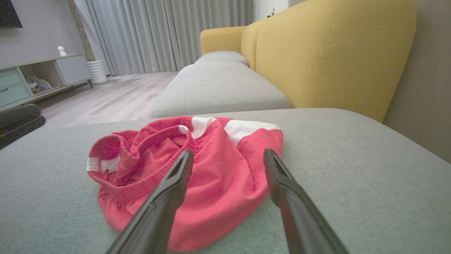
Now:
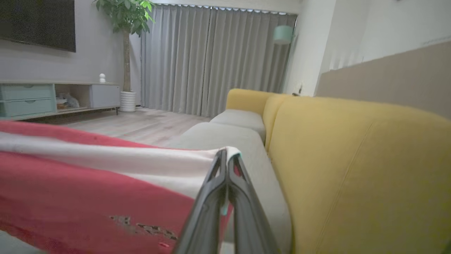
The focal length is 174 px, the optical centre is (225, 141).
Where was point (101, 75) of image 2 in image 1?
[59, 48]
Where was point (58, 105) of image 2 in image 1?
[31, 89]
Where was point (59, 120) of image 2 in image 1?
[37, 105]
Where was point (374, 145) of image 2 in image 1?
[342, 11]
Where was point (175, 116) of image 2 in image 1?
[152, 76]
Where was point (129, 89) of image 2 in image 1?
[93, 57]
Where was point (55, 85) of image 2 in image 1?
[20, 68]
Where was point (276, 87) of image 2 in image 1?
[247, 22]
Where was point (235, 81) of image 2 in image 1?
[203, 25]
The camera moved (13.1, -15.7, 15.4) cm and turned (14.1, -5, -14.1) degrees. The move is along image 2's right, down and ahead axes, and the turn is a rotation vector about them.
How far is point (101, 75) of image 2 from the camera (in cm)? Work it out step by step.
Same point in image 1: (59, 48)
Lens distortion: too large to triangulate
Depth ≈ 259.7 cm
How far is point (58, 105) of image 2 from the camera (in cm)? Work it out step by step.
Same point in image 1: (31, 89)
Lens distortion: too large to triangulate
Depth ≈ 202.8 cm
